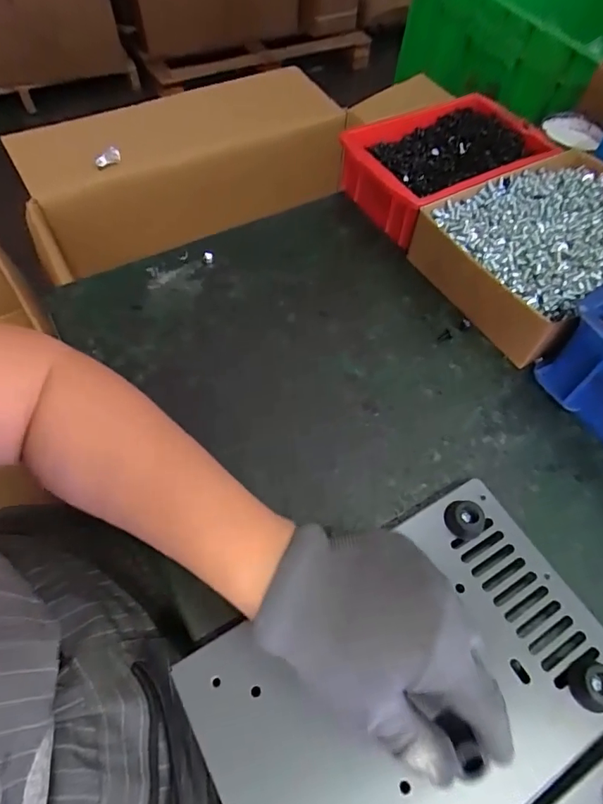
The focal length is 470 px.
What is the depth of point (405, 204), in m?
0.476
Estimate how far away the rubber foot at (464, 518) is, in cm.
30.9
